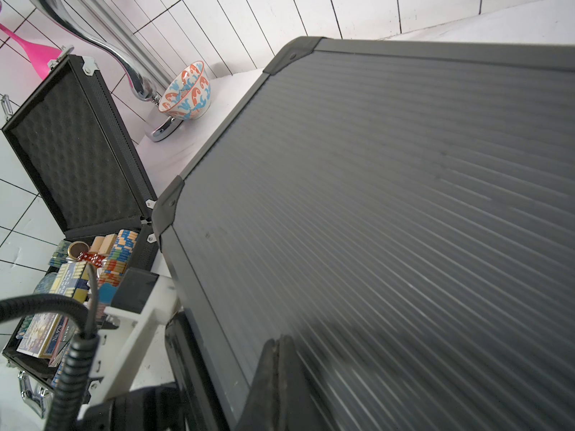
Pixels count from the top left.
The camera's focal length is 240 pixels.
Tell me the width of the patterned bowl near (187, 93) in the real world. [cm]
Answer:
Around 10.1 cm, I'd say.
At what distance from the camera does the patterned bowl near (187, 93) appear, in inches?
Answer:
Somewhere near 18.7 in.
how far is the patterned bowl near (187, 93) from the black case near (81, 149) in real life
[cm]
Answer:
They're about 20.6 cm apart.
